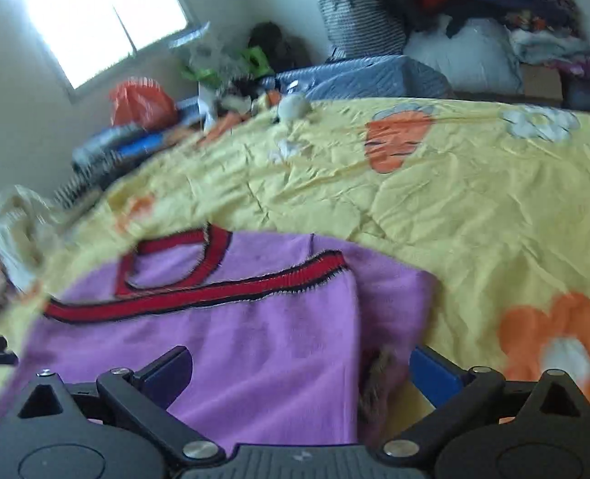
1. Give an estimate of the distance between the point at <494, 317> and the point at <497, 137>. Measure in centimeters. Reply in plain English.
About 24.1 cm.
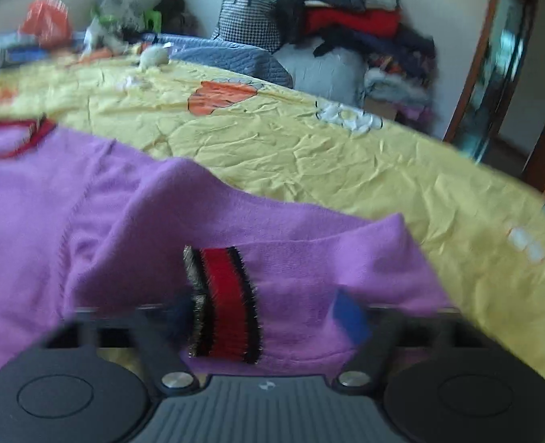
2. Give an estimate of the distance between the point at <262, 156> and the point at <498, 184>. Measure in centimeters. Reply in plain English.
About 30.6 cm.
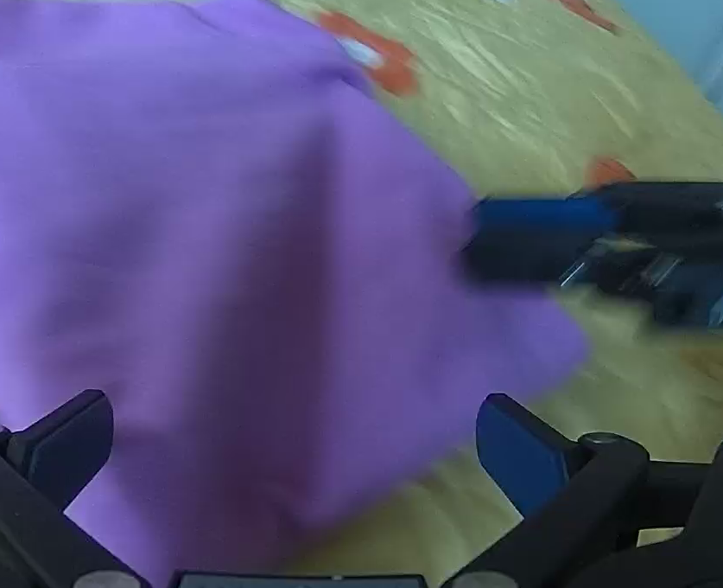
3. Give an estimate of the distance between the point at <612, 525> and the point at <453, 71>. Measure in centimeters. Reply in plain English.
About 41.5 cm.
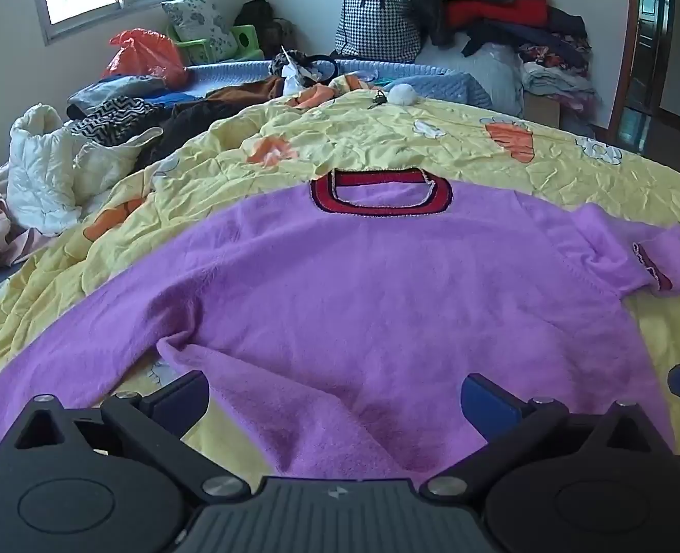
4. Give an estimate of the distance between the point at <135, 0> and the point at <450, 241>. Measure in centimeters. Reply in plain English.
About 240.6 cm.
